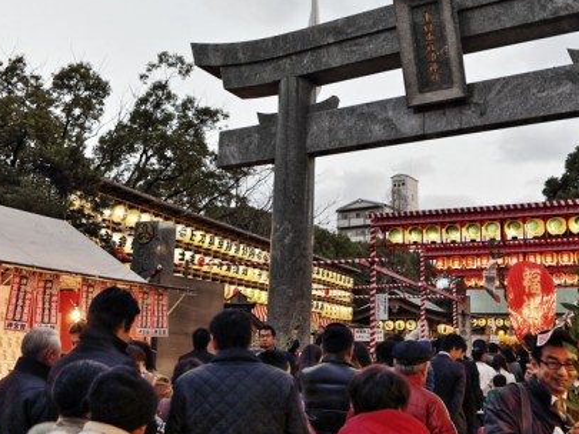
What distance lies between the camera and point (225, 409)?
11.4 ft

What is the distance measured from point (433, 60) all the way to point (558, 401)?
747 cm

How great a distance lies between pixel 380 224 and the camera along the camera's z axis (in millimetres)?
21260

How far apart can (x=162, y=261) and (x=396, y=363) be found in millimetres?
12771

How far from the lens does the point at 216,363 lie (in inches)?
144

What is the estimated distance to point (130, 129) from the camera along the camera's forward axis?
2521 centimetres

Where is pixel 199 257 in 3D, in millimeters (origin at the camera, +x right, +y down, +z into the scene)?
(-3643, 1641, 23803)

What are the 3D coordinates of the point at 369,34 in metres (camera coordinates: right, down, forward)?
(1.43, -3.25, 10.43)

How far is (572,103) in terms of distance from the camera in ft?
29.0

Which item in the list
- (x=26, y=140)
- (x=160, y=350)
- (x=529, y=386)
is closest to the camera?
(x=529, y=386)

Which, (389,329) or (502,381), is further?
(389,329)

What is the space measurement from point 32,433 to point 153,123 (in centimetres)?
2439

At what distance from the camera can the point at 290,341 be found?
10.1 metres

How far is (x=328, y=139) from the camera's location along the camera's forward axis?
10752 mm

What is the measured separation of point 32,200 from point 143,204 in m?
4.13

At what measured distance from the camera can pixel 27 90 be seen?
74.0 feet

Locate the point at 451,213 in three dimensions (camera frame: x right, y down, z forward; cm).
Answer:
(570, -13, 2073)

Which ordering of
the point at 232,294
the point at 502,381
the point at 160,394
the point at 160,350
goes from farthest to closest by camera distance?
1. the point at 232,294
2. the point at 160,350
3. the point at 502,381
4. the point at 160,394

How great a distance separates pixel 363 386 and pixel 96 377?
3.85ft

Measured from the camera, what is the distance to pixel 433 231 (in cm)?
2112

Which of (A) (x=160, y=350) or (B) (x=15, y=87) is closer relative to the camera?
(A) (x=160, y=350)

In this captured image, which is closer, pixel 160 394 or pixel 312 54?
pixel 160 394

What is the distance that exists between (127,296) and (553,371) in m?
2.72
